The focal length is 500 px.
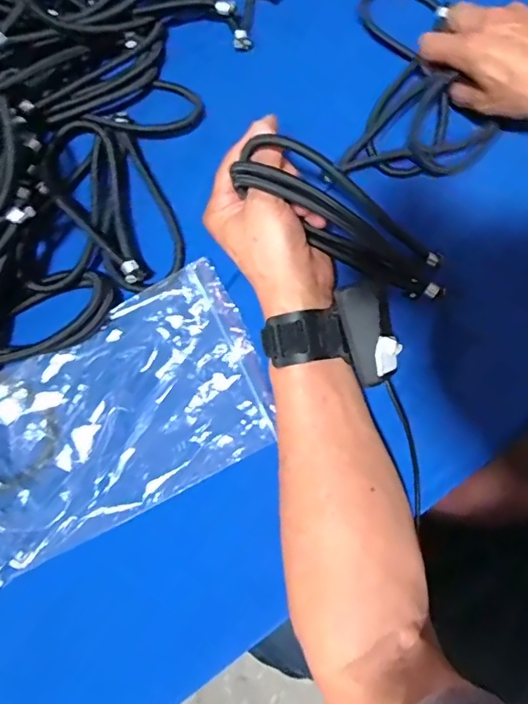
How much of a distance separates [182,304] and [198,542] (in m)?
0.510

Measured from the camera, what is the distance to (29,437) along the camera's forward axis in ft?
1.359

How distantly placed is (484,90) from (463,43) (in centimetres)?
3.9

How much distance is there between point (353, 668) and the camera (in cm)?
29.1

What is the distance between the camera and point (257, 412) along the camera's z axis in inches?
15.43

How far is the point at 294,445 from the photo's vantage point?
1.114 feet

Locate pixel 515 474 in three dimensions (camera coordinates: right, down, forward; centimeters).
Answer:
(26.5, 12.7, 51.1)

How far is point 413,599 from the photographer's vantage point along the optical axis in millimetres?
311

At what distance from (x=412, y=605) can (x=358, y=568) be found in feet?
0.137

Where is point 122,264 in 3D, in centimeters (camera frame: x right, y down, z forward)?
(-10.8, -7.2, 41.5)

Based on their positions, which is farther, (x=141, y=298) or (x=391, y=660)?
(x=141, y=298)

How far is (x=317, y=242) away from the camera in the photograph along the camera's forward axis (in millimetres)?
376

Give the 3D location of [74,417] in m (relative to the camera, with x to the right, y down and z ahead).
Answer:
(-0.138, 0.046, 0.414)

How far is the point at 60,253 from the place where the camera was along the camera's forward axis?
473mm

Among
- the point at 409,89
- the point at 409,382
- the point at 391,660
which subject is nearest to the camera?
the point at 391,660

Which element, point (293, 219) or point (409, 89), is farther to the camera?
point (409, 89)

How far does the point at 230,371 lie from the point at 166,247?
12.4cm

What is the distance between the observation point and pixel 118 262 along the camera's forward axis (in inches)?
16.38

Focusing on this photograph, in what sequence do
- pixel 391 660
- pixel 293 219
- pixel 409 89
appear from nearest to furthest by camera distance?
pixel 391 660 < pixel 293 219 < pixel 409 89

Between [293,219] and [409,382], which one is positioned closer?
[293,219]

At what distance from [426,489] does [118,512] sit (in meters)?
0.219

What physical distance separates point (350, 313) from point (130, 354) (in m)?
0.180

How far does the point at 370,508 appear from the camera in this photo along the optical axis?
1.050 ft
